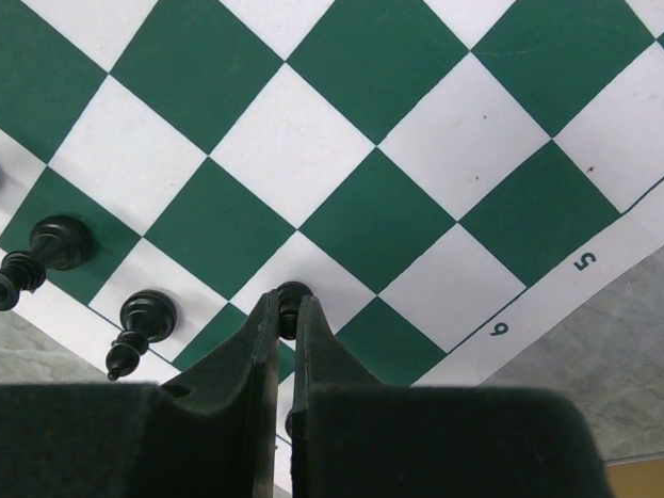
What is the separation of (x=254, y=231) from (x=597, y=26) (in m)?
0.117

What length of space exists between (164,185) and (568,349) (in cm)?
15.7

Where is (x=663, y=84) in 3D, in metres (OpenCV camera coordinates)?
(0.097, -0.048, 0.139)

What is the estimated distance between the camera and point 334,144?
0.143 m

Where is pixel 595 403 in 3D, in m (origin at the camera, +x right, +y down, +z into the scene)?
(0.104, 0.061, 0.187)

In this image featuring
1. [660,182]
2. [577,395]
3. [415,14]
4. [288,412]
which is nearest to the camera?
[288,412]

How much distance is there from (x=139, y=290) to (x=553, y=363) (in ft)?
0.512

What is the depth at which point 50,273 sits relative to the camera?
0.519 ft

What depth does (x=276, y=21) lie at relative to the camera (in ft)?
0.423

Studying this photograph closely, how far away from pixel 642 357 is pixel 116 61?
209 millimetres

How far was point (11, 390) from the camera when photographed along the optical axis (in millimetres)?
32

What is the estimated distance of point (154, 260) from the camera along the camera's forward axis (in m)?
0.157

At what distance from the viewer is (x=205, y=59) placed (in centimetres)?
13.2

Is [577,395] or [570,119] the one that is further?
[577,395]

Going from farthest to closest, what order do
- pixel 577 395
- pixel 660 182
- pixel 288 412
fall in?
pixel 577 395
pixel 660 182
pixel 288 412

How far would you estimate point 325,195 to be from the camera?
149mm

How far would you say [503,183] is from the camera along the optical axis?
0.149 meters

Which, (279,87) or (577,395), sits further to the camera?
(577,395)

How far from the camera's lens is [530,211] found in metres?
0.153

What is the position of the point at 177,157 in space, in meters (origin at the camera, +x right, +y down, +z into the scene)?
(-0.049, -0.029, 0.143)

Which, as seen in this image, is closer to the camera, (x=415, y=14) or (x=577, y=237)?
(x=415, y=14)

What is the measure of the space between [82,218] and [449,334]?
13.4 cm

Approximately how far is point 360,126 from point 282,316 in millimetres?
63
